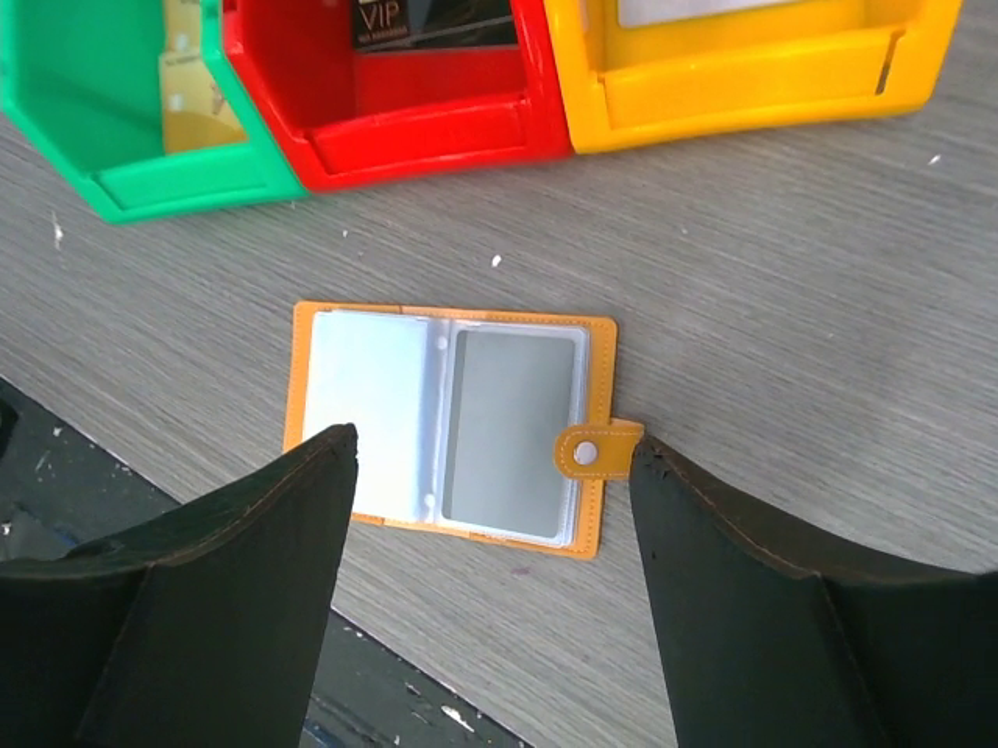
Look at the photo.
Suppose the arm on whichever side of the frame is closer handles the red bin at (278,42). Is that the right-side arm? no
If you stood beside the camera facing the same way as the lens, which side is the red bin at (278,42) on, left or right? left
